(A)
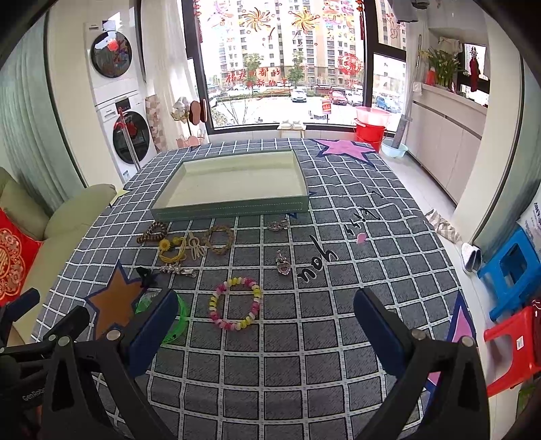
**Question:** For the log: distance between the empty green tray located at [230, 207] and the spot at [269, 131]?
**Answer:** About 198 centimeters

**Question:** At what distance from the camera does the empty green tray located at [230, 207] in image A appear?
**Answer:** About 34 centimeters

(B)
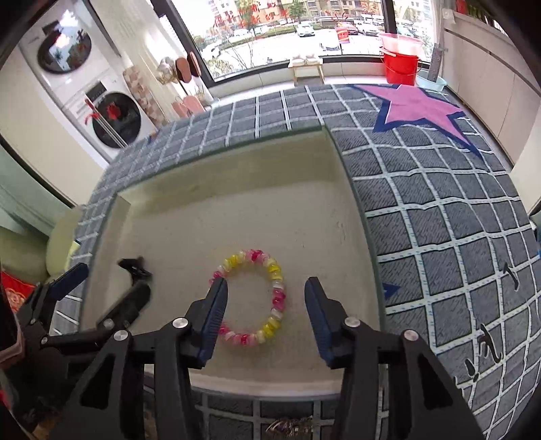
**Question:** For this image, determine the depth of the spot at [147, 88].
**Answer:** About 124 centimeters

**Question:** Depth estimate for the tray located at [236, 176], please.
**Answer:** About 21 centimeters

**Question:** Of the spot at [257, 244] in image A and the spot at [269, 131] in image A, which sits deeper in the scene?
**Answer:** The spot at [269, 131] in image A

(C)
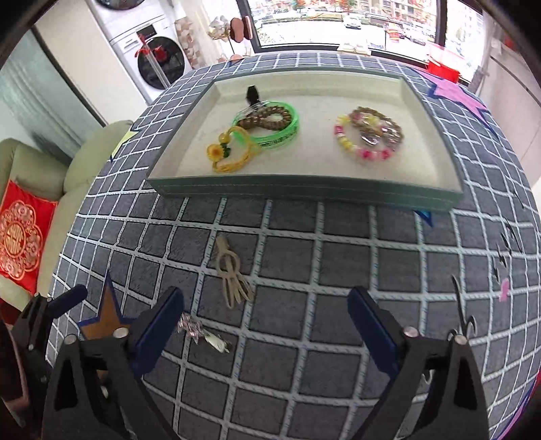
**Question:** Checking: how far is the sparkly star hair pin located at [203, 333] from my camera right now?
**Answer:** About 13 centimeters

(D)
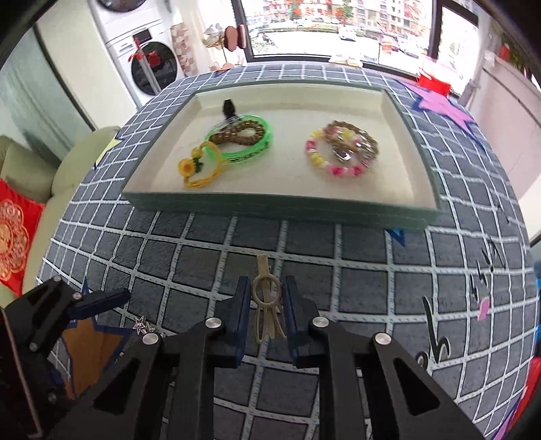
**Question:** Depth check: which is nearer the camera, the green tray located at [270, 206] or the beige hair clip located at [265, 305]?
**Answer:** The beige hair clip

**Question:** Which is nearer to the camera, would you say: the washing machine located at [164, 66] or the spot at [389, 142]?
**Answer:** The spot at [389, 142]

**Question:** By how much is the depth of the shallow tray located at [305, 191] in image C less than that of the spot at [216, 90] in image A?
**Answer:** 165 centimeters

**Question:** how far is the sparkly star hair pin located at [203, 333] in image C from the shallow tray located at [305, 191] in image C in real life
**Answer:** About 13 centimeters

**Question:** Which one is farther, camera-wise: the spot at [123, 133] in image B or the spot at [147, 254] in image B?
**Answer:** The spot at [123, 133] in image B

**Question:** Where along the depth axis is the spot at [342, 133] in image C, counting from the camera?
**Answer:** About 18 centimeters

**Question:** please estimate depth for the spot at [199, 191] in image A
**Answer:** About 43 centimeters

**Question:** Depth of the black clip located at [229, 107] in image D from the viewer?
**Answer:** About 22 centimeters

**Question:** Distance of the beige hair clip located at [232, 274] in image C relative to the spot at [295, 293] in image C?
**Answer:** About 5 centimeters

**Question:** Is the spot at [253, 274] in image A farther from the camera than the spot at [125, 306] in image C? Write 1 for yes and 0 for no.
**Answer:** 1

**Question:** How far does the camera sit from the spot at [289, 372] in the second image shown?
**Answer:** About 12 centimeters

